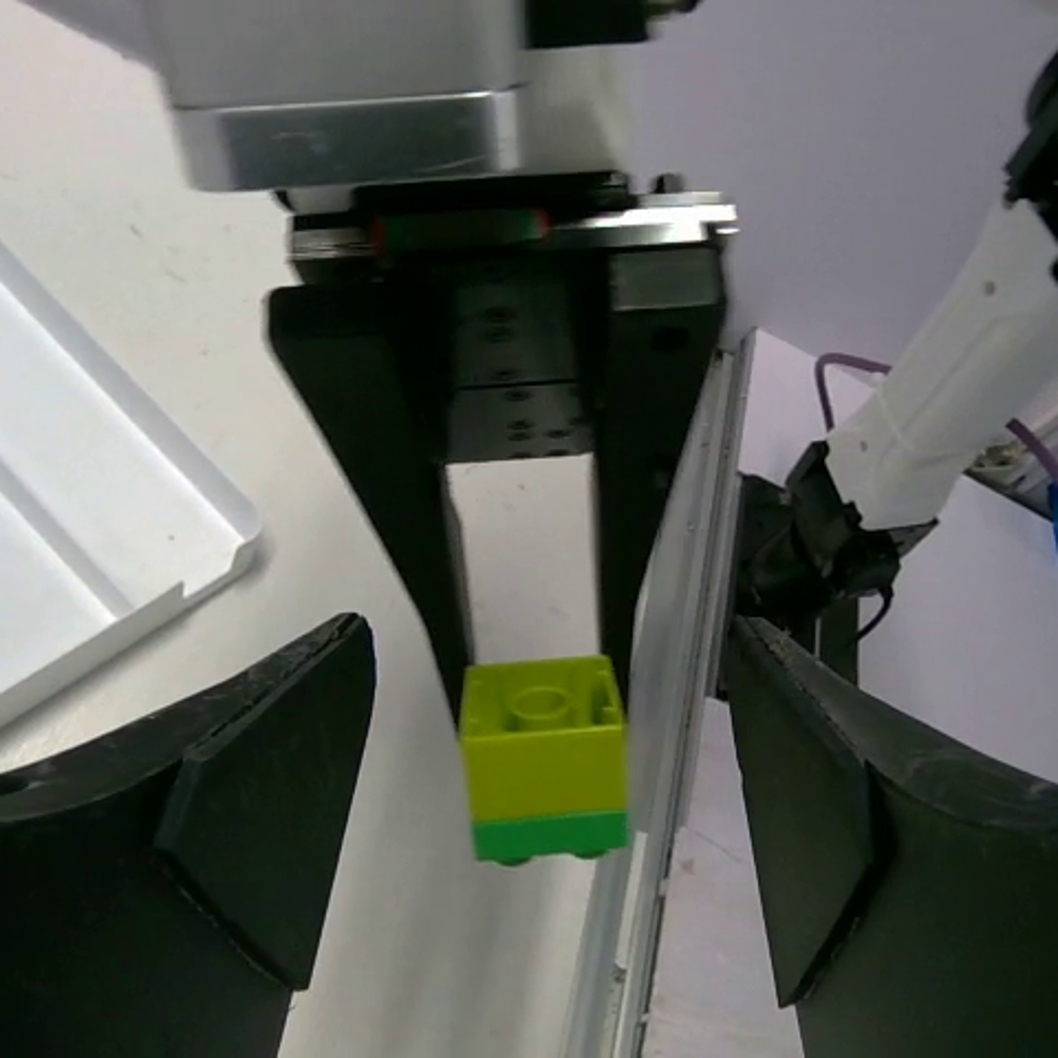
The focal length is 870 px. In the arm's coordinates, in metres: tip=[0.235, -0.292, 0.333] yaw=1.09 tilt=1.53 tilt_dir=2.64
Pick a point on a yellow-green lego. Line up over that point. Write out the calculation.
Yellow-green lego: at (543, 721)
Where the gripper would land: (481, 715)
Offset right in the image ≈ 0.012 m
Offset up in the image ≈ -0.002 m
Image right, in the arm's axes = (cos(yaw), sin(yaw)) = (cos(1.09), sin(1.09)) = (0.462, 0.887)
Image up, in the arm's axes = (-sin(yaw), cos(yaw)) = (-0.887, 0.462)
Move = offset right * image right + offset up * image up = 0.012 * (0.462, 0.887) + (-0.002) * (-0.887, 0.462) = (0.007, 0.010) m
New position = tip + move = (0.235, -0.292) + (0.007, 0.010) = (0.242, -0.282) m
Length of the move = sqrt(0.007^2 + 0.010^2) = 0.012 m
Lined up already (within 0.02 m)? 0.012 < 0.02, so yes
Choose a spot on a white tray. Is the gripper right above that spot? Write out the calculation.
White tray: at (62, 523)
Where the gripper would land: (481, 715)
Offset right in the image ≈ -0.149 m
Offset up in the image ≈ 0.195 m
Image right, in the arm's axes = (cos(yaw), sin(yaw)) = (cos(1.09), sin(1.09)) = (0.462, 0.887)
Image up, in the arm's axes = (-sin(yaw), cos(yaw)) = (-0.887, 0.462)
Move = offset right * image right + offset up * image up = -0.149 * (0.462, 0.887) + 0.195 * (-0.887, 0.462) = (-0.242, -0.042) m
New position = tip + move = (0.235, -0.292) + (-0.242, -0.042) = (-0.007, -0.334) m
Length of the move = sqrt((-0.242)^2 + (-0.042)^2) = 0.246 m
Lined up (within 0.02 m)? 0.246 >= 0.02, so no
